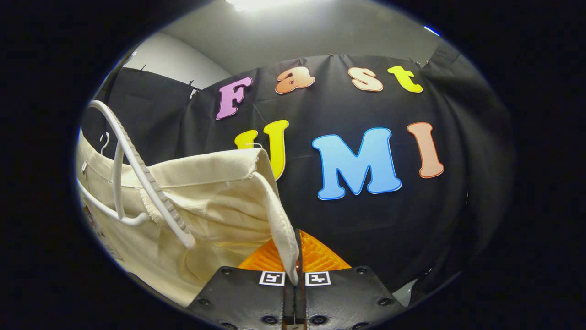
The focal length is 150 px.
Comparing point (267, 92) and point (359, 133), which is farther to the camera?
point (267, 92)

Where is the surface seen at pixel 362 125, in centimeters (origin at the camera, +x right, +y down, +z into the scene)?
(27.8, -19.8, 52.8)

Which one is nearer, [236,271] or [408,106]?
[236,271]

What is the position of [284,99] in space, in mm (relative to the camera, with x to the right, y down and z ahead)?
(-45, -384, 646)

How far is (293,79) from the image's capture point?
0.658 meters

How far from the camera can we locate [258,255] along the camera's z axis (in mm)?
95

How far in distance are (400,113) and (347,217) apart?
1.848 feet

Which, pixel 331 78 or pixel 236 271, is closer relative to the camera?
pixel 236 271

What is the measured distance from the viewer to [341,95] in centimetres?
57.7

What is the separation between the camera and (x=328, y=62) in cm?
63.4

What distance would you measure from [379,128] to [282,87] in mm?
537

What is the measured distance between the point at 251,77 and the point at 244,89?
0.424 feet

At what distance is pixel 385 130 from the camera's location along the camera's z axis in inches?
19.48

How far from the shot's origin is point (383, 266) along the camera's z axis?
40.3cm

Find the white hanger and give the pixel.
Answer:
(151,192)

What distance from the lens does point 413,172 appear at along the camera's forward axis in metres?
0.436

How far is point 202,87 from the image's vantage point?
1466 millimetres

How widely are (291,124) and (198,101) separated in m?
0.856
